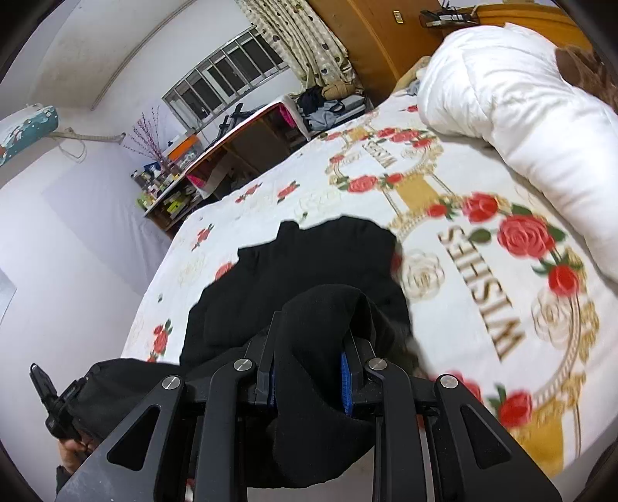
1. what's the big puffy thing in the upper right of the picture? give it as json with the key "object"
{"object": "white comforter"}
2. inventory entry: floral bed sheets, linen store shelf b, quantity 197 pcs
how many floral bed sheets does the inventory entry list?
the entry lists 197 pcs of floral bed sheets.
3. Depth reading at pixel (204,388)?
0.2 feet.
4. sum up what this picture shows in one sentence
a gripper is holding part of a black piece of clothing over a bed with a floral sheet.
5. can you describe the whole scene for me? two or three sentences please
it's a bedroom seen at a tilt, with a bed covered in a white sheet printed with red roses and gold lettering. a black garment is laid out on the bed, with black gripper fingers in front and another dark gripper-like device at the left edge. behind the bed there's a cluttered desk, a barred window, a patterned curtain and a wooden cabinet.
